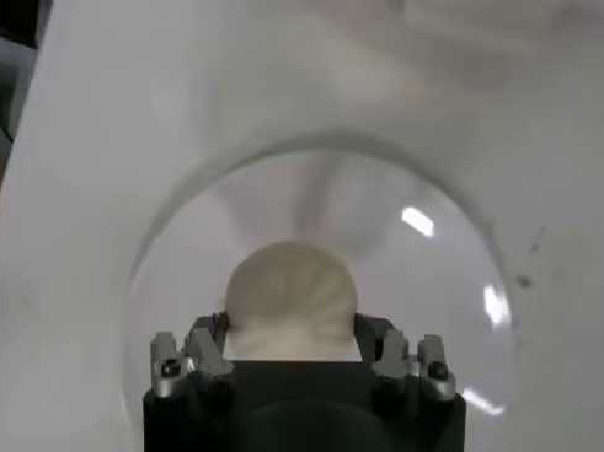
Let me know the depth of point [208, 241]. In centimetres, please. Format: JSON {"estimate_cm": 31.3}
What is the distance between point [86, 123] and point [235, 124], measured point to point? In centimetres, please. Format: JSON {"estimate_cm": 11.9}
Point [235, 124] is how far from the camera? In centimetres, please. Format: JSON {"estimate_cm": 33.1}
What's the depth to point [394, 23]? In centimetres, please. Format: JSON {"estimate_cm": 34.9}
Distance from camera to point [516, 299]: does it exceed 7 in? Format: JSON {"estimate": true}
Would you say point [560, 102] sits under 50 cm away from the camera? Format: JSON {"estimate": true}
